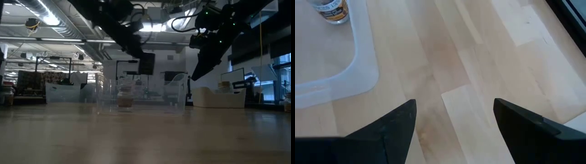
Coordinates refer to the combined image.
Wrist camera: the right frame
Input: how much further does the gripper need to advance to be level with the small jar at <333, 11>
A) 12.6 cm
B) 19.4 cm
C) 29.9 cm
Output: A
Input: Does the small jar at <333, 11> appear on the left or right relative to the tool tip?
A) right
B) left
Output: B
